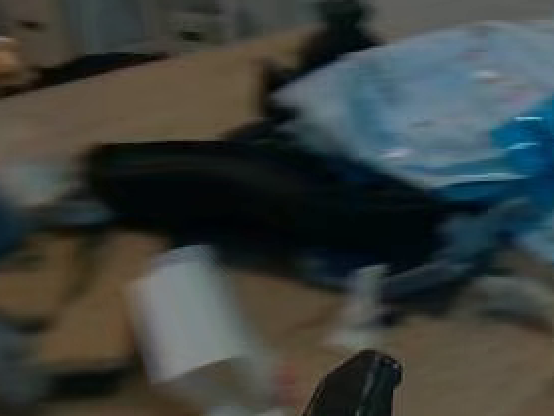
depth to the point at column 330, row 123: 44.3 centimetres
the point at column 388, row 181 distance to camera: 41.1 centimetres
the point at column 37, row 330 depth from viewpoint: 37.8 centimetres
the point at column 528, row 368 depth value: 33.0 centimetres
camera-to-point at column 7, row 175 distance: 47.7 centimetres
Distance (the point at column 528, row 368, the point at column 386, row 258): 9.3 centimetres
